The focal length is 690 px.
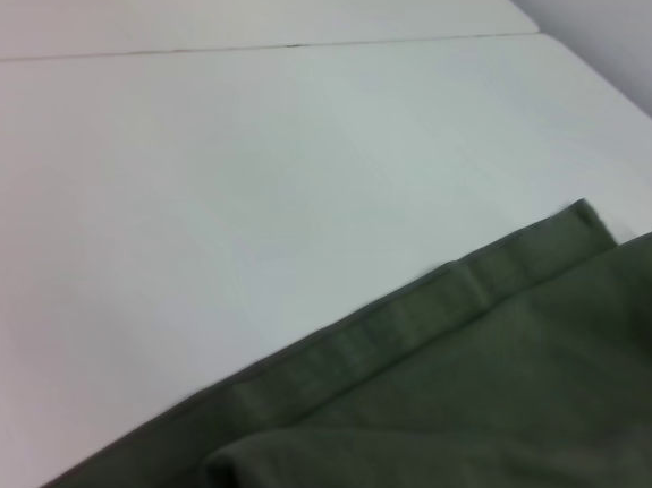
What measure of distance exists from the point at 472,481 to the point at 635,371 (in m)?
0.18

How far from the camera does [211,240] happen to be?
35.7 centimetres

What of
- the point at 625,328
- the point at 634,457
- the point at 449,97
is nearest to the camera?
the point at 634,457

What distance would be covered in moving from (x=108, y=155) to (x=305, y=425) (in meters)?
0.18

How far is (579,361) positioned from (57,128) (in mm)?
323

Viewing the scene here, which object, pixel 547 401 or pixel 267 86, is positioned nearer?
pixel 547 401

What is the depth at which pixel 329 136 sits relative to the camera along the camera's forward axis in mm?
477

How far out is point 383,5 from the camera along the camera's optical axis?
2.281ft

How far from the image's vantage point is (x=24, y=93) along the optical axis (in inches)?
14.56

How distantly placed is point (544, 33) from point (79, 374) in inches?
30.36

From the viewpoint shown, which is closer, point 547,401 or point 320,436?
point 320,436

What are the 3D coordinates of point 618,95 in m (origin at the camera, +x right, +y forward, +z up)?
(0.352, 0.839, 0.179)

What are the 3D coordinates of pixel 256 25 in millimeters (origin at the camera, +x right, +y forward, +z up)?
(-54, 540, 171)

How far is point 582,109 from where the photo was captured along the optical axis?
0.75 m

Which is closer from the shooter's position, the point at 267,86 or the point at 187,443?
the point at 187,443

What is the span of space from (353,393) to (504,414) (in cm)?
8.5

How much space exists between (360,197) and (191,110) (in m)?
0.12

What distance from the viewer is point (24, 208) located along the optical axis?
31.7 cm

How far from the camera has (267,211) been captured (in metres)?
0.39

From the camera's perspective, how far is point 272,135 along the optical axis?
0.45m

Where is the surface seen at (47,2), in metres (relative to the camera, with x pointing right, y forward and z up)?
(-0.174, 0.435, 0.151)

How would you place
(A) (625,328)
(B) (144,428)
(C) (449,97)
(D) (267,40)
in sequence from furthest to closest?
(C) (449,97), (D) (267,40), (A) (625,328), (B) (144,428)

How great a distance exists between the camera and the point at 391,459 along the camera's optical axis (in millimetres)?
280
